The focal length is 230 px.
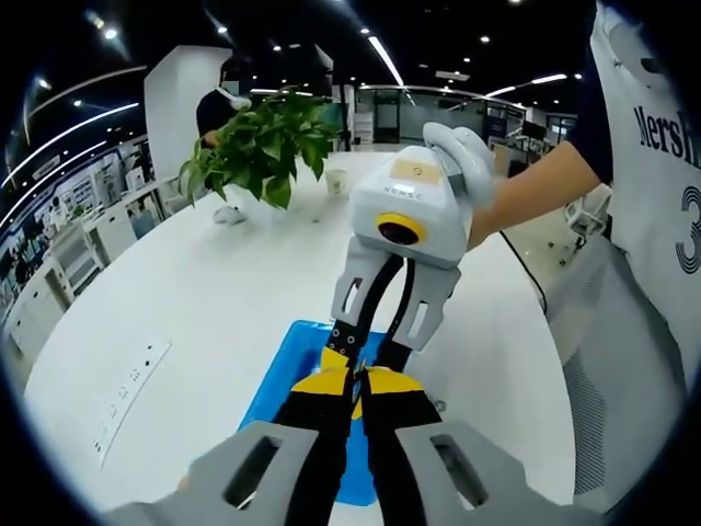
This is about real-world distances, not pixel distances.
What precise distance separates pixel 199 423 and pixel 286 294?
0.785 ft

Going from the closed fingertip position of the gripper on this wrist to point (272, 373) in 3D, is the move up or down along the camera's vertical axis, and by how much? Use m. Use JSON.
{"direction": "down", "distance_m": 0.045}

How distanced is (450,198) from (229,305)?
1.169 feet

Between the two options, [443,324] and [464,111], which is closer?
[443,324]

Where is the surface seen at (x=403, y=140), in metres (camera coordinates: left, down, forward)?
(-1.288, -3.251, 5.398)

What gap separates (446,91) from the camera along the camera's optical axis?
4305mm

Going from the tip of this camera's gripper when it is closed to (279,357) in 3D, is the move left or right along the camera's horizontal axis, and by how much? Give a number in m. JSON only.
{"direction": "left", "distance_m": 0.077}

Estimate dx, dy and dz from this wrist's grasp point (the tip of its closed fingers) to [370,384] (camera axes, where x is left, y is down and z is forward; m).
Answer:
(-0.004, -0.003, -0.019)

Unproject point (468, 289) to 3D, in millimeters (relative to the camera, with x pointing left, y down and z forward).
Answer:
(-187, 43, 347)

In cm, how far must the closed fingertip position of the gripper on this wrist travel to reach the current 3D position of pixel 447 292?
7.9

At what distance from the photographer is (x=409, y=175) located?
4.35 inches

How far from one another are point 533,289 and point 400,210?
0.385 m

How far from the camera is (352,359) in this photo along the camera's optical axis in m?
0.154

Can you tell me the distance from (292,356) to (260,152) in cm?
39.9

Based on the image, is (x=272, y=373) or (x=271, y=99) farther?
(x=271, y=99)

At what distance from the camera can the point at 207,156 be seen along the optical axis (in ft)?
1.295

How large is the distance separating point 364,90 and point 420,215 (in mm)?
6527

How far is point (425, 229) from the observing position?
11.4cm

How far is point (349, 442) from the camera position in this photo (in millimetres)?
174

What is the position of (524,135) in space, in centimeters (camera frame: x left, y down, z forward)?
(-335.8, -255.2, 312.6)

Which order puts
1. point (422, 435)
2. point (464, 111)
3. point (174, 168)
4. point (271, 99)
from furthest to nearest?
1. point (464, 111)
2. point (174, 168)
3. point (271, 99)
4. point (422, 435)

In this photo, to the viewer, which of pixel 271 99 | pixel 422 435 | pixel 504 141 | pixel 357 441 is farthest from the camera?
pixel 504 141

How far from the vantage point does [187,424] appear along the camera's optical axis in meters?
0.166

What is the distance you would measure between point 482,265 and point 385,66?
18.423 feet

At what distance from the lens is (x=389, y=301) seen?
33.6 cm

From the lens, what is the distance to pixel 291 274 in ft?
1.311

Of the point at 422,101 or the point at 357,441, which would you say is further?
the point at 422,101
